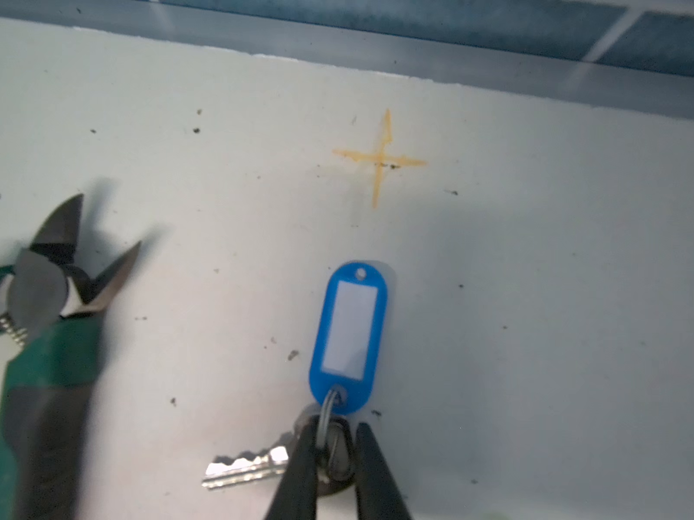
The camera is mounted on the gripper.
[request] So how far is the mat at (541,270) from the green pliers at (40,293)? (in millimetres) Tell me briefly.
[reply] Around 174 millimeters, point to point.
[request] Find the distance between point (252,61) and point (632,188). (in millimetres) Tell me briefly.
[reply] It comes to 155 millimeters.
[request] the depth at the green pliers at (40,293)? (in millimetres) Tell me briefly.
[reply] About 93 millimeters.
